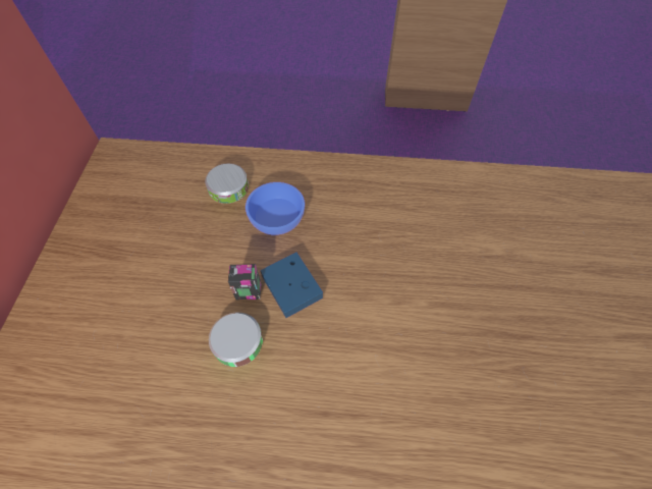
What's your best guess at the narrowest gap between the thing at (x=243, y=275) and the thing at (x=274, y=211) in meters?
0.09 meters.

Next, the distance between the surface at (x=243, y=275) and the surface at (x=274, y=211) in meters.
0.20 meters.

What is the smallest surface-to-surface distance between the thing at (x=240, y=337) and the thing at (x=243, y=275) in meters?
0.04 meters.

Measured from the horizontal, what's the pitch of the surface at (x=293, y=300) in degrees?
1°.

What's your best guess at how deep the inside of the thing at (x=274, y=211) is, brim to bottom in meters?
0.03 meters.

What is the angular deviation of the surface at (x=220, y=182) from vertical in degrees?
90°.

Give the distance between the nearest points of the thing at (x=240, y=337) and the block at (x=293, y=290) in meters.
0.05 meters.

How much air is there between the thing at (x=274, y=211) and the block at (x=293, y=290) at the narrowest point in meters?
0.05 meters.

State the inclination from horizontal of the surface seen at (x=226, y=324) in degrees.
0°.

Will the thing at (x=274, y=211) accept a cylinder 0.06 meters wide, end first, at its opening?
Yes.

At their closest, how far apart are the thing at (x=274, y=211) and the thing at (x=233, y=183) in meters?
0.03 meters.

